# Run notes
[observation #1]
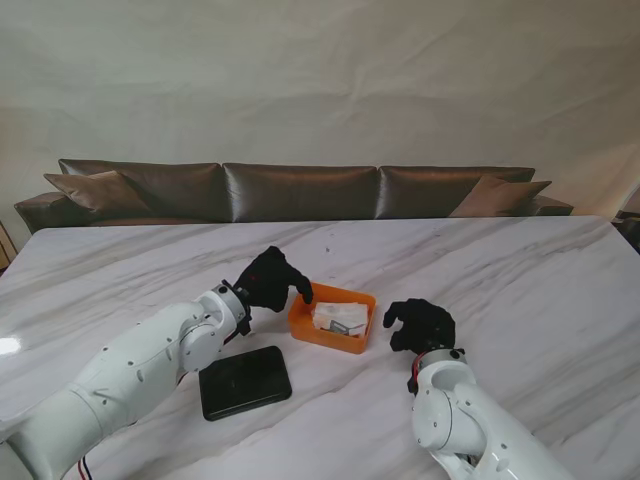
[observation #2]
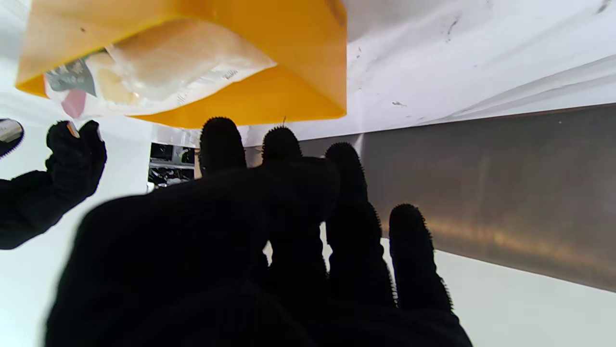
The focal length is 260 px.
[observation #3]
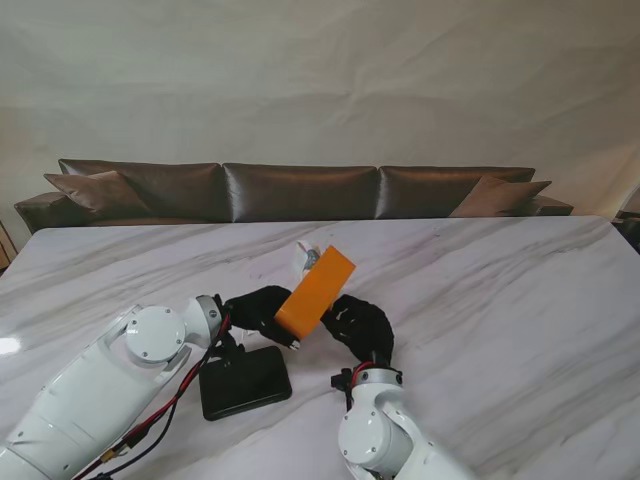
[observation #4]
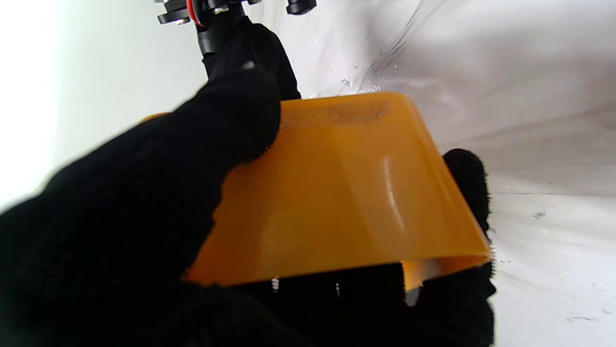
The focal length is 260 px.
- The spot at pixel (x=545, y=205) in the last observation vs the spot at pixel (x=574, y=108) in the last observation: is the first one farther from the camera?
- Yes
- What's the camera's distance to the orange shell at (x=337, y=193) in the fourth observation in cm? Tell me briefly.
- Its depth is about 9.5cm.
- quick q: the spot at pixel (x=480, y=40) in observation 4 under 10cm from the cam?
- No
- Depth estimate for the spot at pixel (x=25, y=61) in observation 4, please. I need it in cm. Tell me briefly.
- About 57.6cm.
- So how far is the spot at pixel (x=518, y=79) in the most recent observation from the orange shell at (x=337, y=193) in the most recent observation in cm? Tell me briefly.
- About 15.2cm, straight-line.
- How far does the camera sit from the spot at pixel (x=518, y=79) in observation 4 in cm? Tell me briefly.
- Somewhere near 16.0cm.
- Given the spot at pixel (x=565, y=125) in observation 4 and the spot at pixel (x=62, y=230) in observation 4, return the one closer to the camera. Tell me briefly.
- The spot at pixel (x=62, y=230) in observation 4, it seems.
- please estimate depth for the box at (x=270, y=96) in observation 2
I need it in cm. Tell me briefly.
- It's about 19.6cm away.
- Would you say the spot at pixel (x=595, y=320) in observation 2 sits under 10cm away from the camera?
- No
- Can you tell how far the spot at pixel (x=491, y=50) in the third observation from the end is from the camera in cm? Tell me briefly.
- It's about 18.5cm away.
